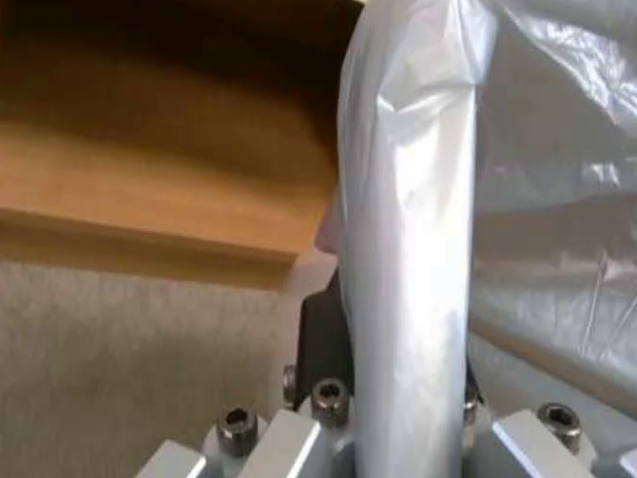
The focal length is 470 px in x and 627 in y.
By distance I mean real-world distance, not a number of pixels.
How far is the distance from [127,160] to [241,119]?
14.6 centimetres

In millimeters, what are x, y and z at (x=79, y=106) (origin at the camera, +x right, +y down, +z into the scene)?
(-232, -96, 455)

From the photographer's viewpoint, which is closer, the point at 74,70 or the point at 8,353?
the point at 8,353

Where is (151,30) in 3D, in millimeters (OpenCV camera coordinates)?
(-197, -184, 559)

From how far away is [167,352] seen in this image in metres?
0.447

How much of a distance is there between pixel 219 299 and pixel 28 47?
10.43 inches

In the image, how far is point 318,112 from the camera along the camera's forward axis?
621 millimetres

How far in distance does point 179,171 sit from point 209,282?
9.4 centimetres

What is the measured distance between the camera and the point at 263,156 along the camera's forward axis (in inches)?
21.02

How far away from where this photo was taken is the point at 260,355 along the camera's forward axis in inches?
19.16

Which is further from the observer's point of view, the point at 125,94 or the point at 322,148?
the point at 322,148

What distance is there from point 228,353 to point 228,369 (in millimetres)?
15

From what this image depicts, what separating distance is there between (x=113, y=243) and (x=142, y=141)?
0.084 meters

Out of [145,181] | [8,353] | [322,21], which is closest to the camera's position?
[8,353]

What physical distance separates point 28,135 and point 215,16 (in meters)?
0.290

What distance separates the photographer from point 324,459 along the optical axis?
0.090 meters

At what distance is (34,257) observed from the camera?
427 millimetres

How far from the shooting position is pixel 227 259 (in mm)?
485

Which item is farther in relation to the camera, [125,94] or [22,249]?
[125,94]

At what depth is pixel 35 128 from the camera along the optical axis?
42.2 centimetres

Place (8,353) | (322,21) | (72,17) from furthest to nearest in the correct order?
(322,21), (72,17), (8,353)

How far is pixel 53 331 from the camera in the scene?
411 mm

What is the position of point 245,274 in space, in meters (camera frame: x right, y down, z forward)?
(-0.079, 0.029, 0.505)
